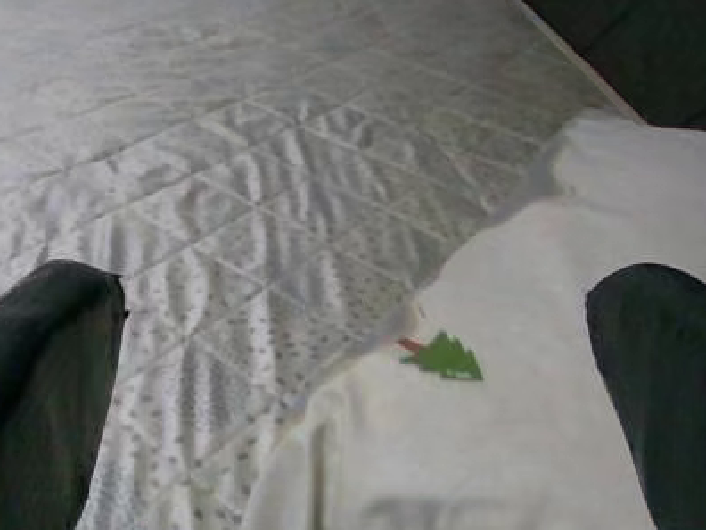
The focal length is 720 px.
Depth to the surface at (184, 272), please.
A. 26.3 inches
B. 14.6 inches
A.
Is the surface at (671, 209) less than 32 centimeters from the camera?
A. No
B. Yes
A.
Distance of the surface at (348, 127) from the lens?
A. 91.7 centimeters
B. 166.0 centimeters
A.
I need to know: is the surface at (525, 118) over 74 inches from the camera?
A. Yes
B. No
B.
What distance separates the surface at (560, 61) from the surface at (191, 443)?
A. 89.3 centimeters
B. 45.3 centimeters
A.
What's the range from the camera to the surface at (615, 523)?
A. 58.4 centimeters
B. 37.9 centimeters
B.
